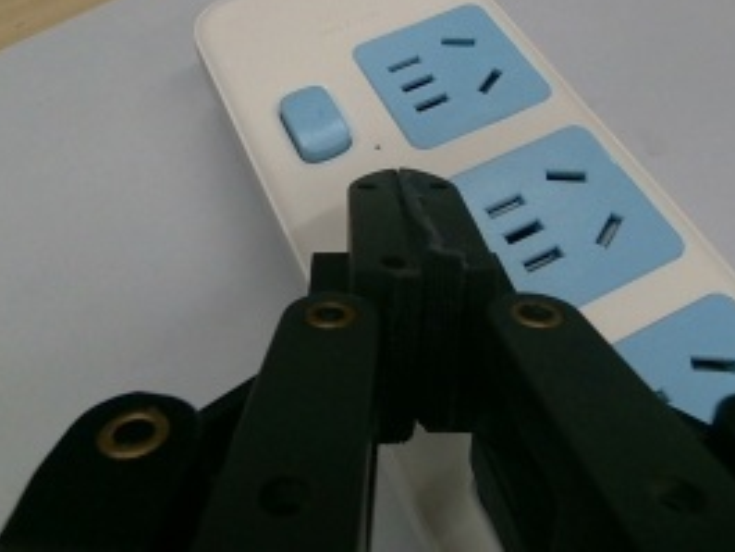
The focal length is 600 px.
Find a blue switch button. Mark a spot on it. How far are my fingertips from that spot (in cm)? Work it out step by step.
Where the fingertips would meet: at (409, 230), depth ~ 11.2 cm
Blue switch button: at (312, 120), depth ~ 12.9 cm
Forward = object depth - fingertip depth = 12.9 - 11.2 = 1.7 cm
Right of the fingertips ~ -1.9 cm
Down from the fingertips ~ -2.3 cm
Total distance = sqrt(forward**2 + right**2 + down**2) = sqrt(1.7**2 + (-1.9)**2 + (-2.3)**2) = 3.4 cm
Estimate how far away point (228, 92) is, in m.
0.138
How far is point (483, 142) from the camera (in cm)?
12.6
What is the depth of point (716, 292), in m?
0.106
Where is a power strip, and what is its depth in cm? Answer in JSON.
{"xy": [378, 70], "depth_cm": 13.8}
